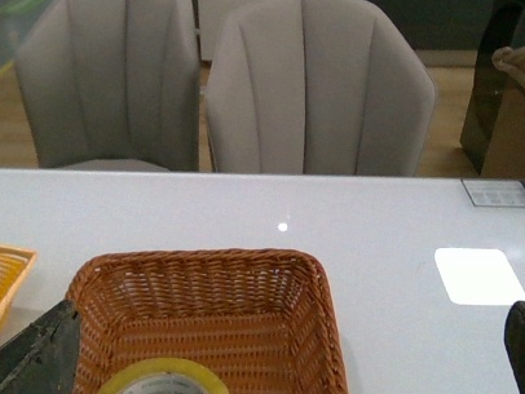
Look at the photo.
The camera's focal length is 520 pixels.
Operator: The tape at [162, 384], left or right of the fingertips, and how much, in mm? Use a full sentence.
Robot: Laterally, the tape at [162, 384] lies away from the gripper tips by 79 mm to the left.
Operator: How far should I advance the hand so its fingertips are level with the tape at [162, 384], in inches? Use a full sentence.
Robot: Looking down the gripper's axis, the fingertips are behind the tape at [162, 384] by 8.1 in.
